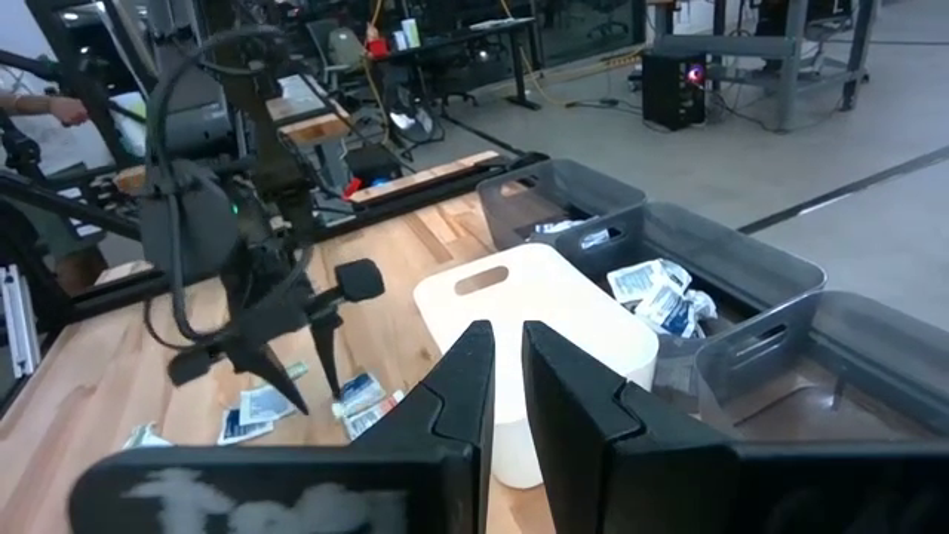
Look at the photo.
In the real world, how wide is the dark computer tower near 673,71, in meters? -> 0.41
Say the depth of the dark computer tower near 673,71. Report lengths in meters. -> 3.02
